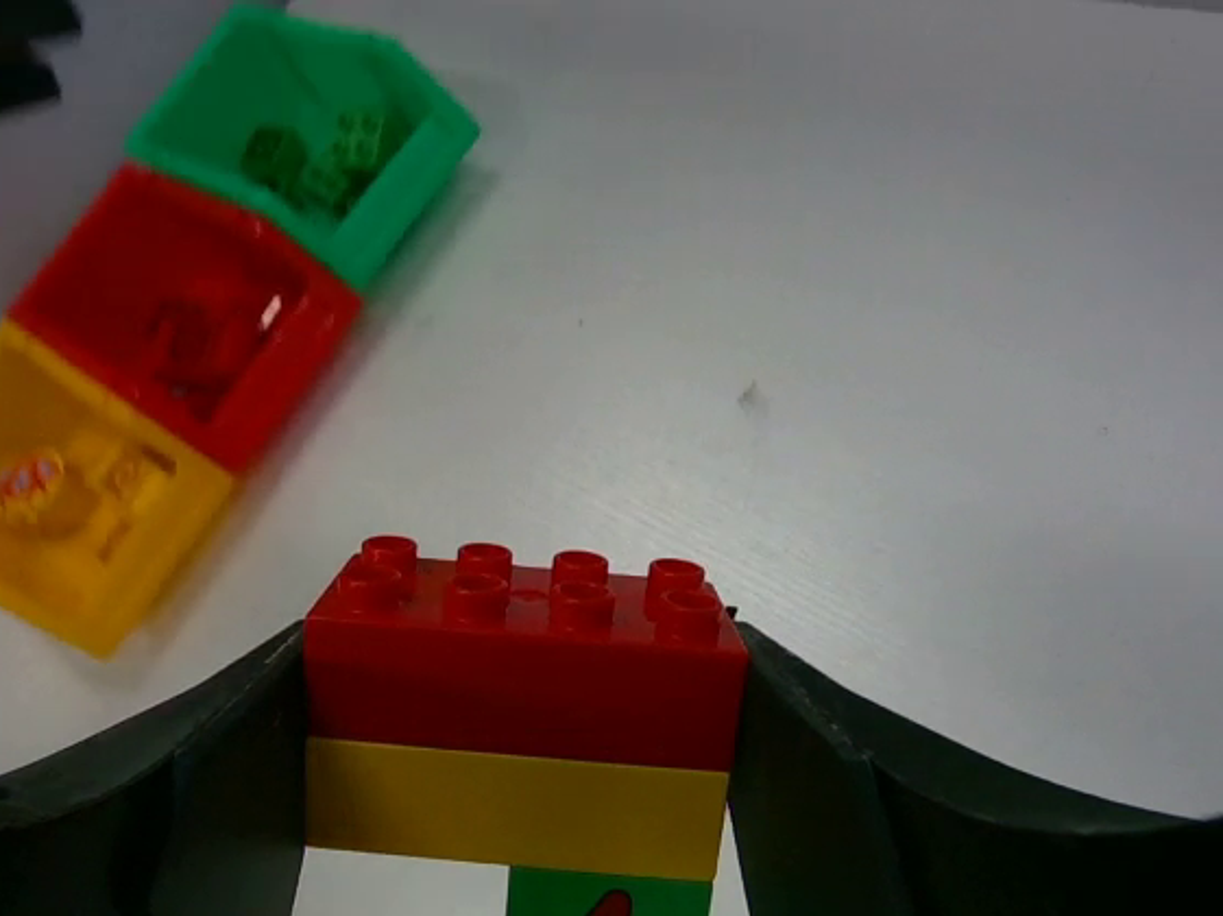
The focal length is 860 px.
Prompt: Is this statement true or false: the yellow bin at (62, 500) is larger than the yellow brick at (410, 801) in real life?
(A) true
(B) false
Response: (A)

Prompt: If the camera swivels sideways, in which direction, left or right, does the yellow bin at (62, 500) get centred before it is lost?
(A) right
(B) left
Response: (B)

